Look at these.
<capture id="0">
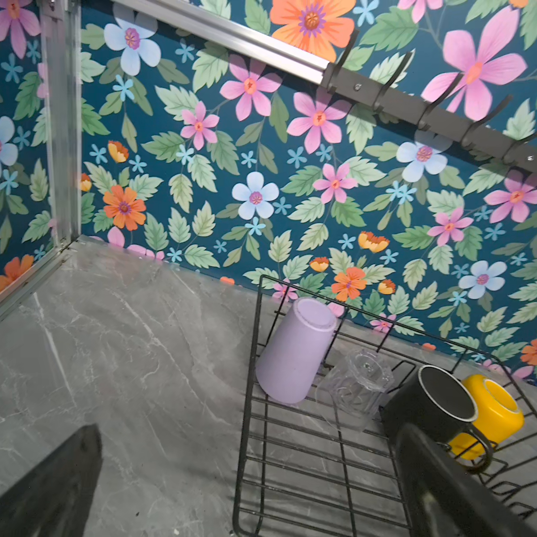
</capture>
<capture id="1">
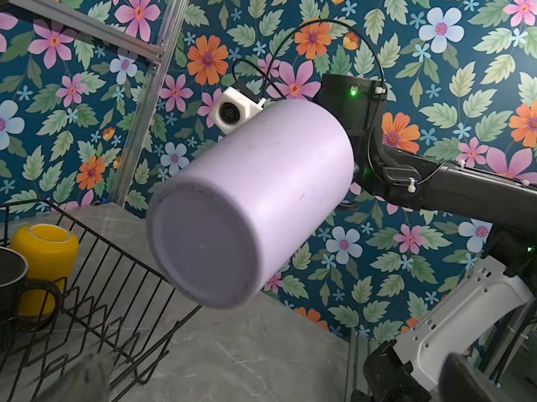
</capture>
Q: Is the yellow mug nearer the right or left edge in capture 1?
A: Left.
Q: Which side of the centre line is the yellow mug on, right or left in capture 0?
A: Right.
